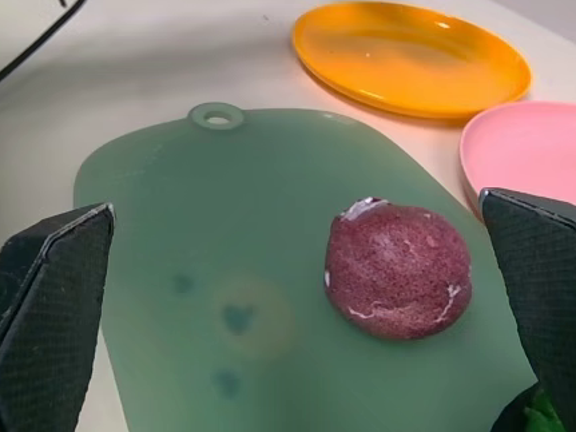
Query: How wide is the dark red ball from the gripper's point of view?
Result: From the image, the width of the dark red ball is estimated at 61 mm.
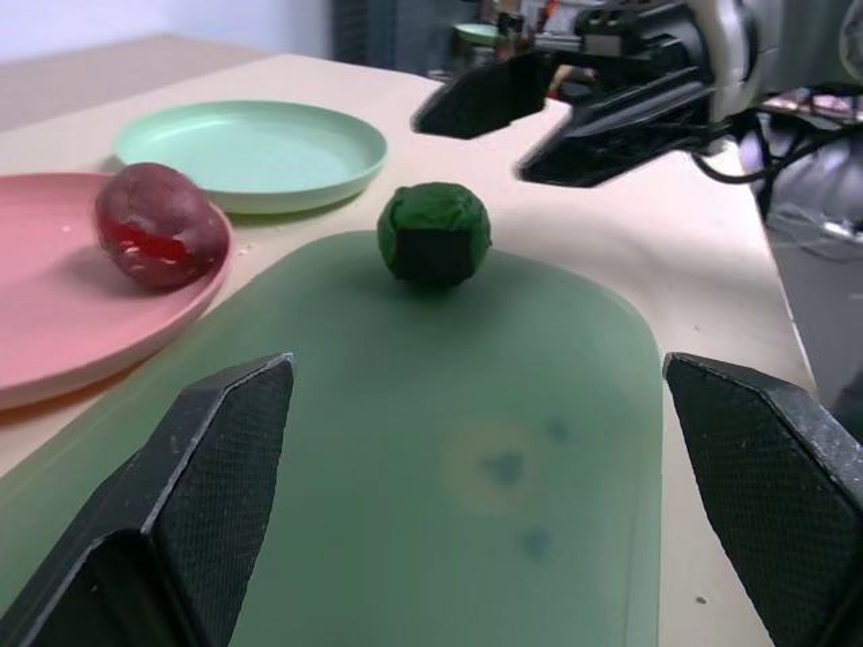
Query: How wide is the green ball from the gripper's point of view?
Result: From the image, the width of the green ball is estimated at 57 mm.
